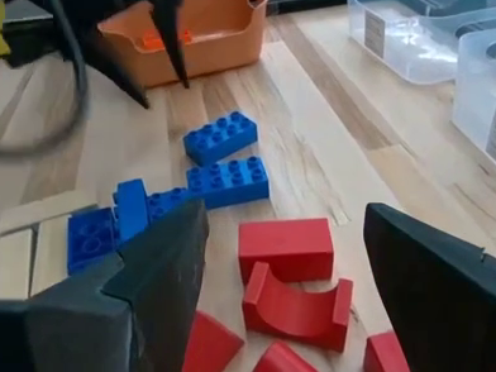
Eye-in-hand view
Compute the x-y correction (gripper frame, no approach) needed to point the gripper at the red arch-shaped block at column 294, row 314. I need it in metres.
right 0.013 metres and down 0.123 metres
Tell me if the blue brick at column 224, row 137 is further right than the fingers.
no
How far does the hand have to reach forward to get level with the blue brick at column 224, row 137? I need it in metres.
around 0.265 metres
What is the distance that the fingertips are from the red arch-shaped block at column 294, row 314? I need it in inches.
around 6.3 inches
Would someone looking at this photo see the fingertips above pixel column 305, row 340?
yes
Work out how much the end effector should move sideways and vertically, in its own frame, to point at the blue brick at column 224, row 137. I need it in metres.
left 0.038 metres and down 0.067 metres
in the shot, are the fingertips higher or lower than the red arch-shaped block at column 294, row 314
higher
